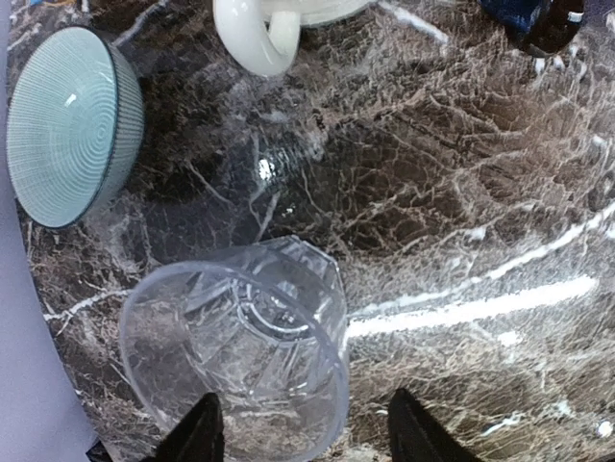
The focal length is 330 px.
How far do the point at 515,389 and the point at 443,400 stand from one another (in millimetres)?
49

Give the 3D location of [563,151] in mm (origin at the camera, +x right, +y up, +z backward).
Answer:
(141, 43, -133)

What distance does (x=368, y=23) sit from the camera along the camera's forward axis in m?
0.146

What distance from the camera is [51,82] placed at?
0.479 feet

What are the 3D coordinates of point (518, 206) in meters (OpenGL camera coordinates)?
(0.114, 0.013, -0.145)

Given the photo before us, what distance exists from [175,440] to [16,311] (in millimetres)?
315

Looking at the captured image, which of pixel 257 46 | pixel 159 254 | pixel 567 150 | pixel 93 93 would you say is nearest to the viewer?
pixel 257 46

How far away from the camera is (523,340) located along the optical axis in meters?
0.155

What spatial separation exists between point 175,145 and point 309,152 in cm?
8.2

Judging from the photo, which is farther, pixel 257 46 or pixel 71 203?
pixel 71 203

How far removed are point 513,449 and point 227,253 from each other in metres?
0.243

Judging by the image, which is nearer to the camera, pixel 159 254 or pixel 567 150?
pixel 567 150

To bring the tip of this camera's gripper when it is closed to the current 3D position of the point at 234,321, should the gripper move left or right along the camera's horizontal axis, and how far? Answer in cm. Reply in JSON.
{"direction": "left", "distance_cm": 4.1}

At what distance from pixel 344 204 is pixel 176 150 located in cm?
10.3

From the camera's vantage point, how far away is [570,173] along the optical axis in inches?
5.29

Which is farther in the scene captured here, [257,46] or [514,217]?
[514,217]

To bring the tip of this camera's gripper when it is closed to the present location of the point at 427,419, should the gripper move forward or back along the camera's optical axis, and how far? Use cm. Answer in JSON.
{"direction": "back", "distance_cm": 2.2}

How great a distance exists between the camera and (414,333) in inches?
6.68

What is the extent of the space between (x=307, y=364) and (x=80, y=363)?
223 millimetres

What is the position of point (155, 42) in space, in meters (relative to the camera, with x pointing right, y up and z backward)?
(-0.093, 0.121, -0.174)

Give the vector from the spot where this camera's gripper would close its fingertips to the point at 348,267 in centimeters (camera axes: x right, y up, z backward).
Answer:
(2.3, 3.6, -7.9)

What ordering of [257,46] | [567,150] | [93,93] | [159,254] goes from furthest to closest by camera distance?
[159,254]
[93,93]
[567,150]
[257,46]

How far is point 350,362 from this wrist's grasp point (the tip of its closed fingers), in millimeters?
96

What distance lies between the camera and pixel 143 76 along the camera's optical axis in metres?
0.180

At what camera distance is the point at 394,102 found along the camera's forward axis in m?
0.152

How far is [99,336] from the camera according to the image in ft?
0.752

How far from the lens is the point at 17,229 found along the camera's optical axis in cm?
24.1
